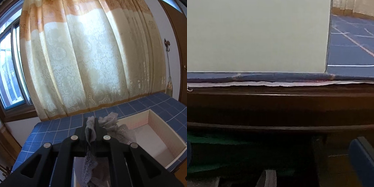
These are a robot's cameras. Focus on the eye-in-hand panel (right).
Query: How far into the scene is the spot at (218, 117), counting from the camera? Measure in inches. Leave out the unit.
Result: 7.9
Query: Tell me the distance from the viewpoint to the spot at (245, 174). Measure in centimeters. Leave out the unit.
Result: 21.6
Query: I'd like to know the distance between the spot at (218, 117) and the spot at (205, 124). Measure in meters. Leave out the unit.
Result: 0.021
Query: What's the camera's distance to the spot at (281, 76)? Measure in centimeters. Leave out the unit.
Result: 19.9
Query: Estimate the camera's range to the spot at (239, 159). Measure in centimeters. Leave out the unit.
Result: 20.8
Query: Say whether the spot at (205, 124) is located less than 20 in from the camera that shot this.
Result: Yep.
